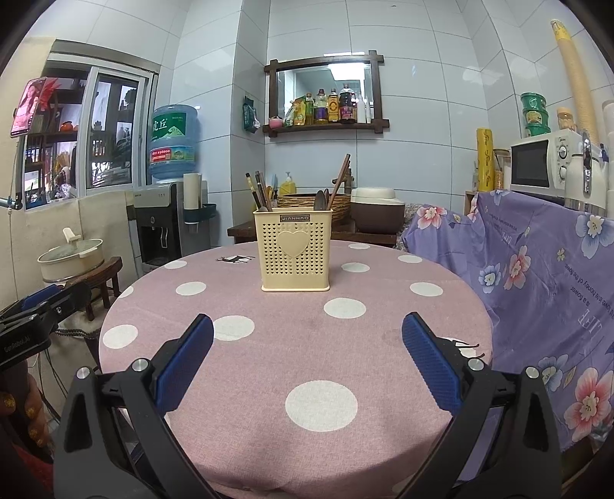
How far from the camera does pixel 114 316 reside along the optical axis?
0.318m

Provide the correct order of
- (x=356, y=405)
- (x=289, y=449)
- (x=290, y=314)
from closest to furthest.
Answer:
1. (x=289, y=449)
2. (x=356, y=405)
3. (x=290, y=314)

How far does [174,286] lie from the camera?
1.530 ft

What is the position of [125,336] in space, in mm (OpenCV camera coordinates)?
(-286, 140, 269)

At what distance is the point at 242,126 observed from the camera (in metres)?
1.155

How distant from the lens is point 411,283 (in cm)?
46.9

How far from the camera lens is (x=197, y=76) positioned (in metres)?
1.010

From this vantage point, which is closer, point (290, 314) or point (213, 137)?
point (290, 314)

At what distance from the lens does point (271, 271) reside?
445 mm

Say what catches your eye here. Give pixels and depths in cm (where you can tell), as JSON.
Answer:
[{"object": "cream perforated utensil holder", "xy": [294, 251], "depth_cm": 43.1}, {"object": "microwave", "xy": [537, 165]}, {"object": "round pink polka-dot table", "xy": [269, 346], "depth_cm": 29.3}, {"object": "purple floral cloth", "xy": [537, 269]}, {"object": "wooden side table", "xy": [345, 227]}]

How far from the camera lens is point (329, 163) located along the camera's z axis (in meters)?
1.368

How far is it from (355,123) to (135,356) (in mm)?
1370

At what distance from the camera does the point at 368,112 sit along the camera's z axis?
117.4cm

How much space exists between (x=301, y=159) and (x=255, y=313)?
1226mm

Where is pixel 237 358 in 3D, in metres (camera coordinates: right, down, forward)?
(-0.088, 0.139, 0.264)

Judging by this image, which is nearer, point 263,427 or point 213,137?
point 263,427

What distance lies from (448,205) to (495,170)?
395 mm
